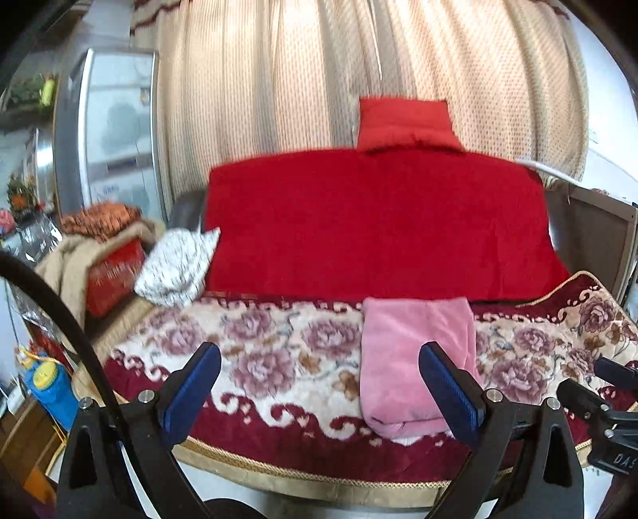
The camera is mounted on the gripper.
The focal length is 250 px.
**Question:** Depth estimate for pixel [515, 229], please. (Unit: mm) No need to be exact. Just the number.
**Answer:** 615

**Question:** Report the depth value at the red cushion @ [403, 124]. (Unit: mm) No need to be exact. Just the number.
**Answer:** 739

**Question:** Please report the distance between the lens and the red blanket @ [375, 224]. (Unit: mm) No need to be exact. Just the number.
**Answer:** 728

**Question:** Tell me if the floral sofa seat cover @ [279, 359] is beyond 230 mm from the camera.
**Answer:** yes

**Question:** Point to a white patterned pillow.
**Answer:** [176, 268]

